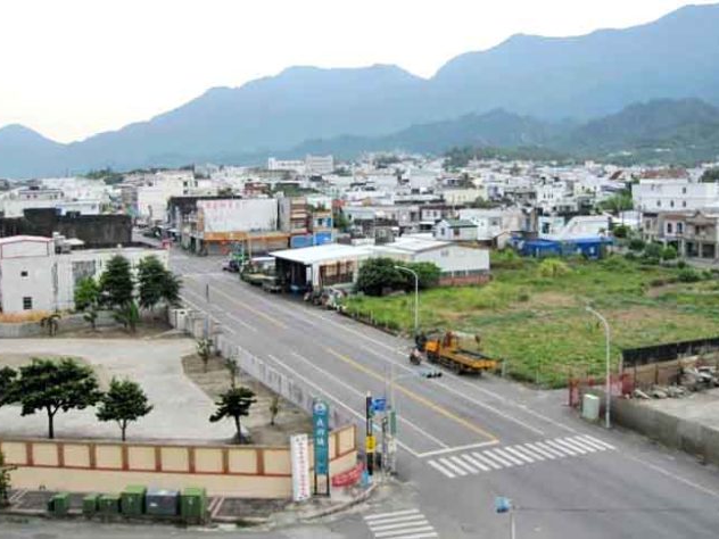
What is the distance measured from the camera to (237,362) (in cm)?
3760

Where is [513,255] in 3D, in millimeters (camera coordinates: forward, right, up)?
(75523, 13353, 1231)

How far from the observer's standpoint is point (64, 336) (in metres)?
46.3

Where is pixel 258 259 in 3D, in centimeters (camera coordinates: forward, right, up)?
(7495, -863, 83)

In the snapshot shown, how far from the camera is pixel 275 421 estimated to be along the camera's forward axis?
1165 inches

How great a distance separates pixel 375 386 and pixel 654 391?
1059cm

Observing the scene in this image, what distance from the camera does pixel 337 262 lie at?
2381 inches

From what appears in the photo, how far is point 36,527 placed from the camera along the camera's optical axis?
72.0ft

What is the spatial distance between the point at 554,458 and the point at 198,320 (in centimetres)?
2513

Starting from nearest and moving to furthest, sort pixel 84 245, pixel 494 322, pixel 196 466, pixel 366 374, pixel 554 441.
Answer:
pixel 196 466 → pixel 554 441 → pixel 366 374 → pixel 494 322 → pixel 84 245

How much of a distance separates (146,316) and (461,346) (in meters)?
19.5

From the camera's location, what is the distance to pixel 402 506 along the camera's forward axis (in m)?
22.7

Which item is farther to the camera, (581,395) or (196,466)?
(581,395)

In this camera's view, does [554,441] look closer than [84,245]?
Yes

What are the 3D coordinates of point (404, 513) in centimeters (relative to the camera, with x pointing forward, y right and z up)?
(2224, 115, -622)

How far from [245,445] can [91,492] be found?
4450 millimetres

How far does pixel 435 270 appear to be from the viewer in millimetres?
60929

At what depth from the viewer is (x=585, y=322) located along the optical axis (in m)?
48.4

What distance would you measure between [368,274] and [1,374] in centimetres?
3278

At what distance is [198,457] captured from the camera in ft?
76.5

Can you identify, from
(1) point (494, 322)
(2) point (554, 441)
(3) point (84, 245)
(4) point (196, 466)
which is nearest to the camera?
(4) point (196, 466)

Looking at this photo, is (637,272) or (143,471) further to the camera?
(637,272)

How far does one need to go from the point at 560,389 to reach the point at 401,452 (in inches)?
380
